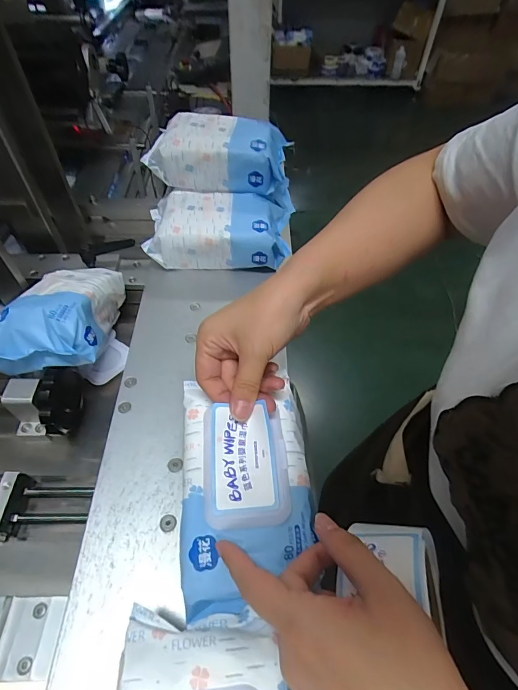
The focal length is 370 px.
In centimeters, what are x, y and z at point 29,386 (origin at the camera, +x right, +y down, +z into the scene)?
(-23.5, 4.3, 38.2)

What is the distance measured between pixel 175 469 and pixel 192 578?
111 millimetres

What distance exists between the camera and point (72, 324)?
367 millimetres

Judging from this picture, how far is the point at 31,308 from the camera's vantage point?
364mm

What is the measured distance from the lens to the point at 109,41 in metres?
1.220

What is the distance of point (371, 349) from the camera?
5.206 ft

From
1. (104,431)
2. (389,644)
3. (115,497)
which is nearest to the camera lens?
(389,644)

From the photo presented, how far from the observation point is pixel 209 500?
0.882ft

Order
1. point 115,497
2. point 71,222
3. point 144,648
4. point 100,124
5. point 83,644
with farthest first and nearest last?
1. point 100,124
2. point 71,222
3. point 115,497
4. point 83,644
5. point 144,648

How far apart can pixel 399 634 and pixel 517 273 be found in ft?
0.678

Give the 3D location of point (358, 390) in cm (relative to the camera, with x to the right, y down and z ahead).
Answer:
(42.8, 19.8, 161.2)

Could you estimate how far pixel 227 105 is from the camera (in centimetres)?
108.8

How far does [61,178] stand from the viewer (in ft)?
1.824

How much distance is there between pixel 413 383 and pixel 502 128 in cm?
148.3

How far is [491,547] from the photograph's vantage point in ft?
0.654

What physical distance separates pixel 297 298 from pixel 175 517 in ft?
0.698

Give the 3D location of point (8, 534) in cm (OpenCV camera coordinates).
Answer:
(-23.1, 17.5, 34.5)

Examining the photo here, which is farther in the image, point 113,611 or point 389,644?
point 113,611

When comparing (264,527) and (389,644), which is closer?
(389,644)

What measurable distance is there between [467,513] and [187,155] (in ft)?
1.556

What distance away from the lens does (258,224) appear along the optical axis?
0.473 meters

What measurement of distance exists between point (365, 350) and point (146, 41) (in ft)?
4.525
